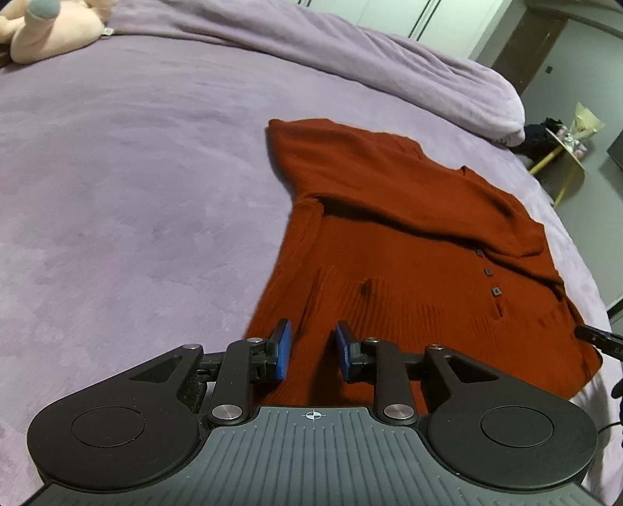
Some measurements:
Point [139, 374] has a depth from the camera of 7.2 centimetres.
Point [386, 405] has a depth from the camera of 6.4 centimetres.
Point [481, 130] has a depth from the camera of 69.9 centimetres.
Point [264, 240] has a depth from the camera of 21.0 centimetres.
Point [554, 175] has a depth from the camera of 166.7 centimetres.
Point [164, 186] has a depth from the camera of 20.8 centimetres.
